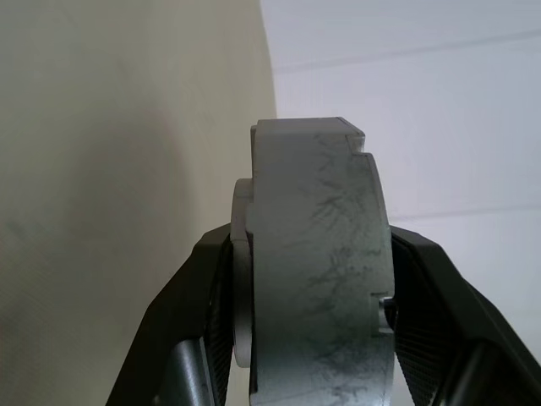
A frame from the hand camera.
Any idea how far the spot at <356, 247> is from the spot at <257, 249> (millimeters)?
About 21 millimeters.
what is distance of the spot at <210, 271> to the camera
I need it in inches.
About 2.8 inches.
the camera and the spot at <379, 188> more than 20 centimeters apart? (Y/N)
N.
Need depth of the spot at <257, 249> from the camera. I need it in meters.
About 0.071 meters.
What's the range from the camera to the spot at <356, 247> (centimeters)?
About 7.1 centimeters.
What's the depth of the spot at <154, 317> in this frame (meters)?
About 0.063 meters.
